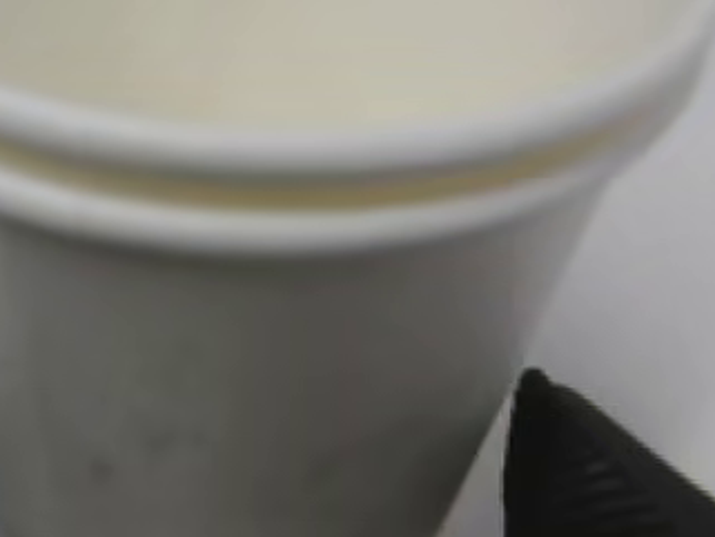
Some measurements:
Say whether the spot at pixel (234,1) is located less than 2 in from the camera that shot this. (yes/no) No.
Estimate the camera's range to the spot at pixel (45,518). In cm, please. 9.8 cm.
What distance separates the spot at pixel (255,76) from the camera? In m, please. 0.126 m.
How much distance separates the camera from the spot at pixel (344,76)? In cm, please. 12.4 cm.
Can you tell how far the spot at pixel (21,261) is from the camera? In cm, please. 7.0 cm.
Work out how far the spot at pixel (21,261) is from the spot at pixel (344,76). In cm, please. 6.2 cm.
